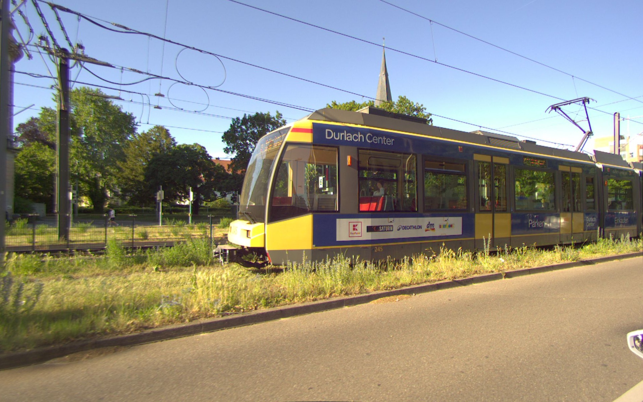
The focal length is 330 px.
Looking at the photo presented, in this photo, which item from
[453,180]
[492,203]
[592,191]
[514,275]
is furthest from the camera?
[592,191]

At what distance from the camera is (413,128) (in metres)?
7.72

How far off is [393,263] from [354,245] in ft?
4.17

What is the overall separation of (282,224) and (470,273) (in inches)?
151

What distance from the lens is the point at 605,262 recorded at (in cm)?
886

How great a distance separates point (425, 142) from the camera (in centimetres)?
759

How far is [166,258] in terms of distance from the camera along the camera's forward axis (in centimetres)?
750

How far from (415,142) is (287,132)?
3.09m

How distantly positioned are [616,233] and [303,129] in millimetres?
13211

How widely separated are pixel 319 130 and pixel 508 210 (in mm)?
6166

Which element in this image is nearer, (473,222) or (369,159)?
(473,222)

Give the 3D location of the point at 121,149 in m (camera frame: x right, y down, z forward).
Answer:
(-37.64, -9.53, 61.26)

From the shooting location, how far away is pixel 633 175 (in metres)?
13.7

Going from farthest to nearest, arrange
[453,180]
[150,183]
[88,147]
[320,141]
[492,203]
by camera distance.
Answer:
1. [88,147]
2. [150,183]
3. [492,203]
4. [453,180]
5. [320,141]

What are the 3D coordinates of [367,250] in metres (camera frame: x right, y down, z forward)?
(0.89, 0.92, 6.69)

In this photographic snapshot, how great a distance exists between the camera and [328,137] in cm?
632

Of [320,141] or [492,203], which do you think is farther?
[492,203]

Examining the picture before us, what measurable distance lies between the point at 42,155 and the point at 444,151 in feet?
236

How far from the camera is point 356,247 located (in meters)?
6.55

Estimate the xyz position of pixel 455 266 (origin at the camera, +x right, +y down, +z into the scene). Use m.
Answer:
(2.69, 1.23, 6.76)

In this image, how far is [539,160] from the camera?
10.1 meters

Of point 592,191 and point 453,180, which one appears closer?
point 453,180

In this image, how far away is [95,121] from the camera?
55.2 meters
